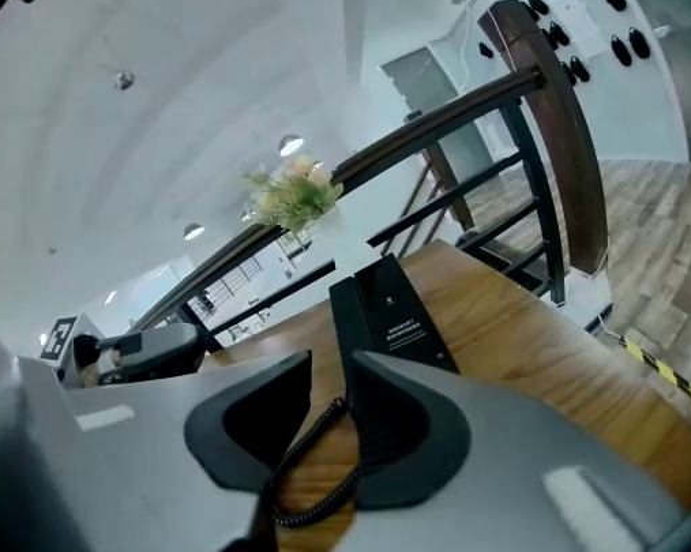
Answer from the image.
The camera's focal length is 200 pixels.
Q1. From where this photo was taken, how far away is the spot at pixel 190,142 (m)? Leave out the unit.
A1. 3.146

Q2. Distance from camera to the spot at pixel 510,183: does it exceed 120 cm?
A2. Yep.

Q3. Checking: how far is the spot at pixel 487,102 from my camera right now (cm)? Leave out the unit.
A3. 46.7

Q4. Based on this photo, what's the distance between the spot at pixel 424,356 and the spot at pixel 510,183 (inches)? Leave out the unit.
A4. 146.3

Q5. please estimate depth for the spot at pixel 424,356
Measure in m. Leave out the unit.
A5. 0.240

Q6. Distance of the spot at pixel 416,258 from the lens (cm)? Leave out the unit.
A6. 53.7

